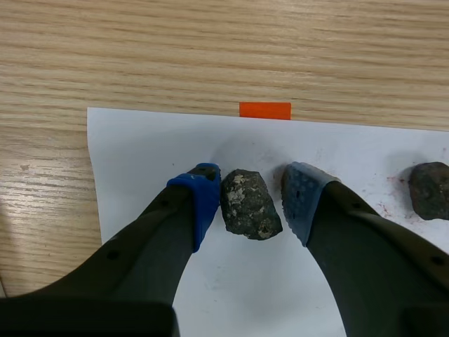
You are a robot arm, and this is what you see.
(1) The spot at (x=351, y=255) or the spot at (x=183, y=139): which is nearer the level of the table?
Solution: the spot at (x=183, y=139)
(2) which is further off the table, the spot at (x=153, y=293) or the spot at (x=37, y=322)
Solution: the spot at (x=37, y=322)
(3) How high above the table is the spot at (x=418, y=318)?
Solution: 0.070 meters
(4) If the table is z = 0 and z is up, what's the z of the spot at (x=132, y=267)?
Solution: 0.053 meters
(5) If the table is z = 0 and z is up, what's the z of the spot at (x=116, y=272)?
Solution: 0.056 meters
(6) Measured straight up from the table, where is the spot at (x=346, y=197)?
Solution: 0.020 meters
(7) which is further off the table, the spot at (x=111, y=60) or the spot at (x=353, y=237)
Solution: the spot at (x=353, y=237)
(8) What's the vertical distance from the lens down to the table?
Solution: 0.109 meters
